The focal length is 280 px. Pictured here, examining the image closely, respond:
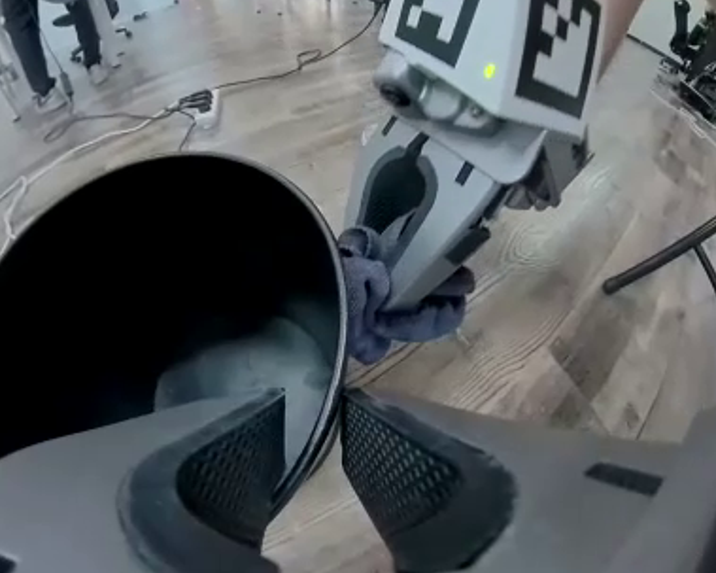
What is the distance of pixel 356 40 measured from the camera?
1.017 m

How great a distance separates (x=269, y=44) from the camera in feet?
3.303

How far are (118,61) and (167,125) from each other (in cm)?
141.7

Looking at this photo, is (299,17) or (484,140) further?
(299,17)

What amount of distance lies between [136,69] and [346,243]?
1.754 m

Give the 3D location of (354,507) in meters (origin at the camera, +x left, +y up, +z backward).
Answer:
(-0.003, -0.232, -0.266)

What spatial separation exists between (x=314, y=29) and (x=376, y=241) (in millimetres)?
1648

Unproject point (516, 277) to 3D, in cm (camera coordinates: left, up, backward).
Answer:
(-24.5, 1.0, -42.3)

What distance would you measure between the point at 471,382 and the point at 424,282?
0.796ft

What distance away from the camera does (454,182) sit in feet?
0.432

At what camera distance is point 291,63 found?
2.814 feet

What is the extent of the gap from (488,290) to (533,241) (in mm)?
149

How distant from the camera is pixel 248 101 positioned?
0.692 metres

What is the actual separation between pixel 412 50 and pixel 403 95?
0.024m

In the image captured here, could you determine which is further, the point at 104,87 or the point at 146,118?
the point at 104,87

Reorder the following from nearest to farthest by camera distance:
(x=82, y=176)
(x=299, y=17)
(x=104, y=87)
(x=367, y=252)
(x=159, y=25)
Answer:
(x=367, y=252)
(x=82, y=176)
(x=104, y=87)
(x=299, y=17)
(x=159, y=25)

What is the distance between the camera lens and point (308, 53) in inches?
36.10

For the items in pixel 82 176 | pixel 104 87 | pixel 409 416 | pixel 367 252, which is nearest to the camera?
pixel 409 416

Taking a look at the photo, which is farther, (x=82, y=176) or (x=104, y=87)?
(x=104, y=87)

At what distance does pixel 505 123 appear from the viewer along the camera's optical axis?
0.348ft

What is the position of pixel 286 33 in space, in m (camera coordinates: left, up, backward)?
(0.333, 1.322, -1.117)

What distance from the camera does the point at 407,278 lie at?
0.158 metres

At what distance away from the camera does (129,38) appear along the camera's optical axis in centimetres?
150.3
